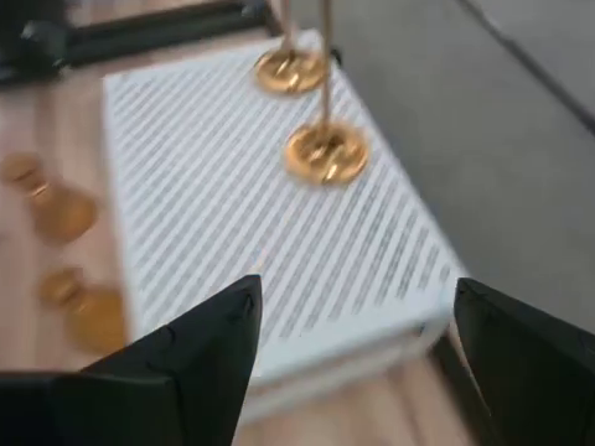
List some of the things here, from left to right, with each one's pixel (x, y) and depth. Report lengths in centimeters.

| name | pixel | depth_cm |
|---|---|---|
| gold round metal stand | [61, 213] | 43.2 |
| black metal bar | [92, 43] | 60.7 |
| gold round metal stand | [94, 321] | 35.5 |
| white perforated board | [205, 198] | 30.6 |
| gold round metal stand | [284, 69] | 36.8 |
| gold round metal stand | [337, 153] | 31.4 |
| black metal bar | [461, 389] | 35.8 |

